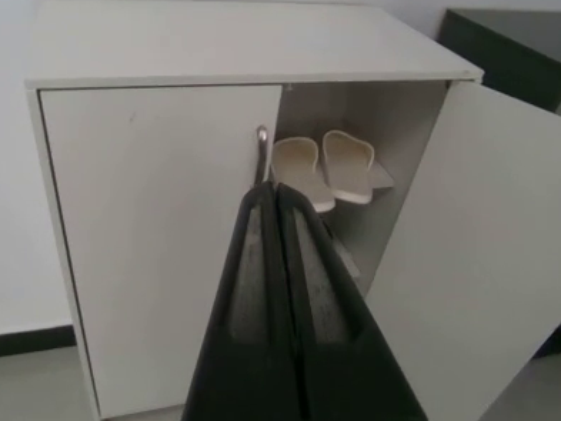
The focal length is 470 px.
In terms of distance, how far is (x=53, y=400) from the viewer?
0.860m

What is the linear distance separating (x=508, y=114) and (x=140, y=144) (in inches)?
15.23

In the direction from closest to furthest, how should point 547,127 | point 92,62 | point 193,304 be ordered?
1. point 92,62
2. point 547,127
3. point 193,304

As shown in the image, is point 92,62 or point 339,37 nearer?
point 92,62

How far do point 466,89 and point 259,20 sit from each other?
0.254 meters

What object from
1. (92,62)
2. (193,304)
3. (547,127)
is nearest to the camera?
(92,62)

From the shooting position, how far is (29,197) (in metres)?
0.710

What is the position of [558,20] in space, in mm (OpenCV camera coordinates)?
(443, -304, 791)

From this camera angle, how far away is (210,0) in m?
0.629

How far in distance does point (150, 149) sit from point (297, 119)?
393 mm

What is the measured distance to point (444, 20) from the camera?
77.1 cm

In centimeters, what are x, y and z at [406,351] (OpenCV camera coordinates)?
(19.5, 22.3, 75.1)

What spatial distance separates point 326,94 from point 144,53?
1.329 ft

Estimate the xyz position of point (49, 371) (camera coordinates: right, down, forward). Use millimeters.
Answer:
(-470, 327, 893)

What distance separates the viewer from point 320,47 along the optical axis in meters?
0.523

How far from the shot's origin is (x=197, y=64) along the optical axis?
0.437 m

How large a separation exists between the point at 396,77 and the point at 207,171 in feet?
0.718

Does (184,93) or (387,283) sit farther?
(387,283)

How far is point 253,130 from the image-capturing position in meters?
0.479

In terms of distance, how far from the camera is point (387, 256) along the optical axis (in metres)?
0.713

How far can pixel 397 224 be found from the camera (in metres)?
0.680

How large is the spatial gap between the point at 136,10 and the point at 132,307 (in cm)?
36.5
